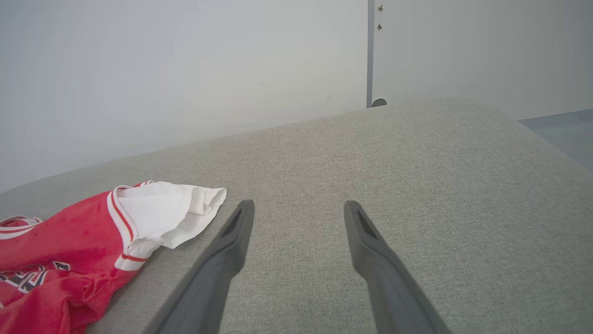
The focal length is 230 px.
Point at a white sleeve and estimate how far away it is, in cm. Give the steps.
Location: (172, 210)
Opposite edges: (125, 210), (212, 219)
Size in the image = √((212 − 125)² + (219 − 210)²) = 87 px
Physical size ≈ 10.3 cm
Distance from the camera = focal length × physical size / size in the image = 230 × 10.3 / 87 = 27.2 cm
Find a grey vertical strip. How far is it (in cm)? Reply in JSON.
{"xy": [369, 85], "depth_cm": 60.1}
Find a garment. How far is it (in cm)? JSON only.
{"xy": [75, 254], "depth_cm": 24.4}
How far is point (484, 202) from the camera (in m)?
0.229
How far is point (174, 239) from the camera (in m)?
0.232
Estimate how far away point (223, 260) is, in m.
0.079
